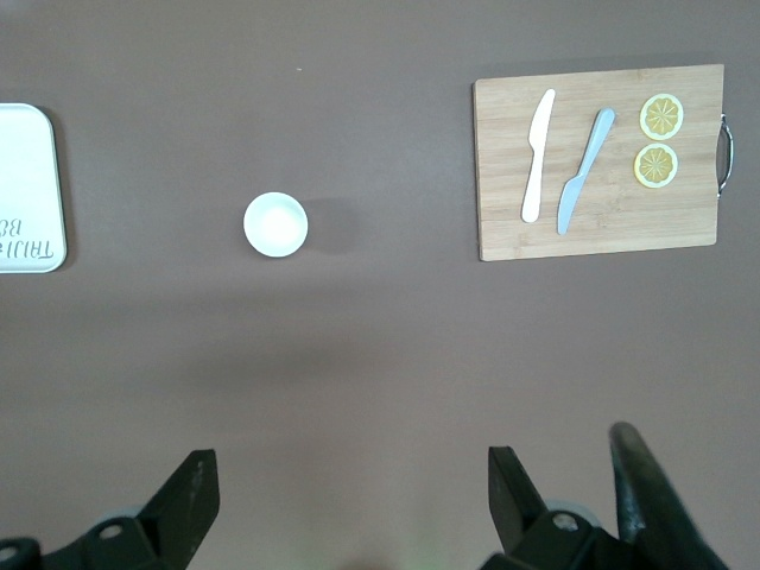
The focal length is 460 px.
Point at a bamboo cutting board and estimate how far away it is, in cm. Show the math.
Position in the image: (619, 216)
Edges: (477, 170), (716, 155)
Size in the image = √((716 − 477)² + (170 − 155)²) = 239 px
True size ≈ 32.7 cm
Distance = focal length × true size ÷ size in the image = 460 × 32.7 ÷ 239 = 62.9 cm
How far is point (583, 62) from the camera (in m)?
0.608
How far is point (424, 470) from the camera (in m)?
0.686
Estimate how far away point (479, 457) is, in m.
0.685
